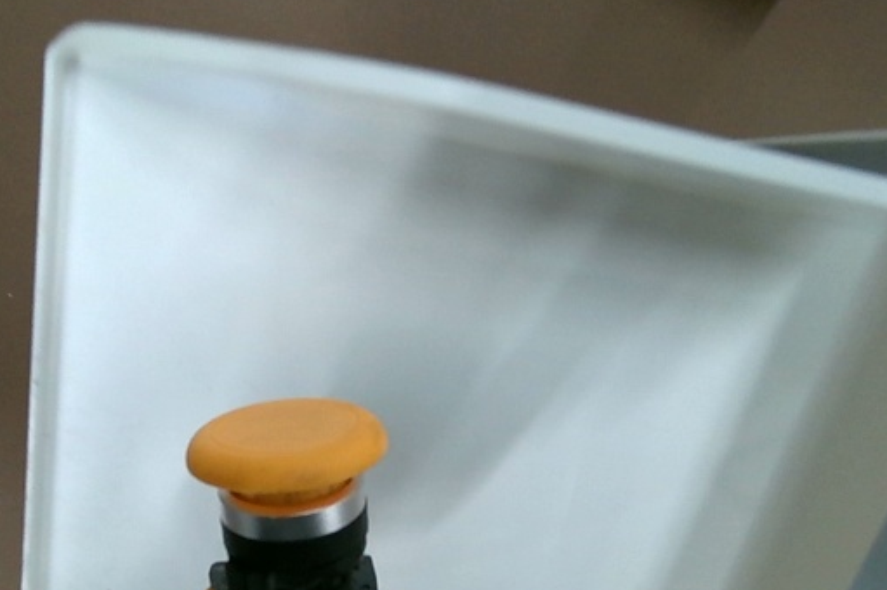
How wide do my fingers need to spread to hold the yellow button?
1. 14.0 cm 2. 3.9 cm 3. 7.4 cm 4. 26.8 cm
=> 2. 3.9 cm
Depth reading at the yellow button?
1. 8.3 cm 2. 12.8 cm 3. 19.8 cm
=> 2. 12.8 cm
